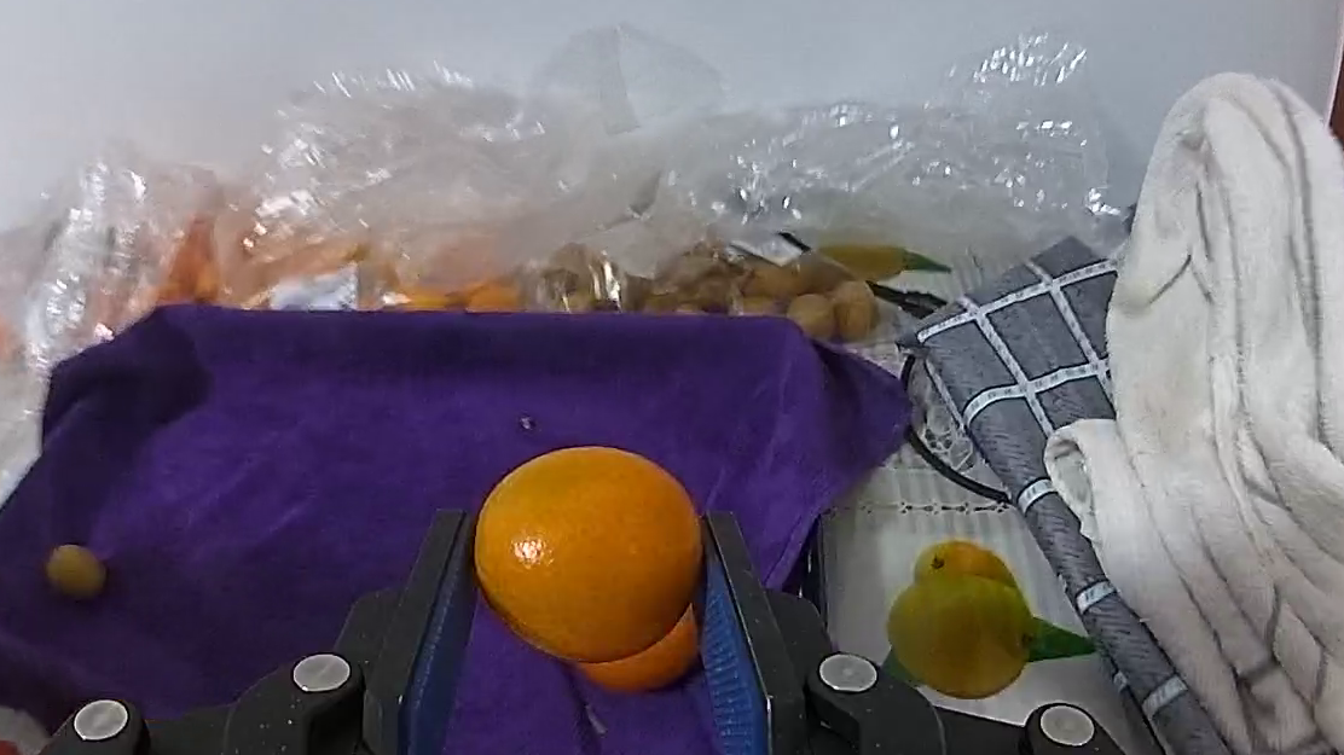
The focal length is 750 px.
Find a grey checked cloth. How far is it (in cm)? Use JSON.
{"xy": [1152, 663], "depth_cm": 15.7}
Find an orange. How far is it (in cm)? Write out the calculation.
Location: (586, 546)
Edge pixels: (476, 562), (701, 550)
Span in the image = √((701 − 476)² + (562 − 550)²) = 225 px
Real span ≈ 3.3 cm
Distance = focal length × real span ÷ span in the image = 750 × 3.3 ÷ 225 = 11.0 cm
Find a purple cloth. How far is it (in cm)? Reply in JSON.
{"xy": [388, 437], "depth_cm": 31.4}
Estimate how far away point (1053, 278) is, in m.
0.27
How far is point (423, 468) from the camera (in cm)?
29.7
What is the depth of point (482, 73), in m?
0.34
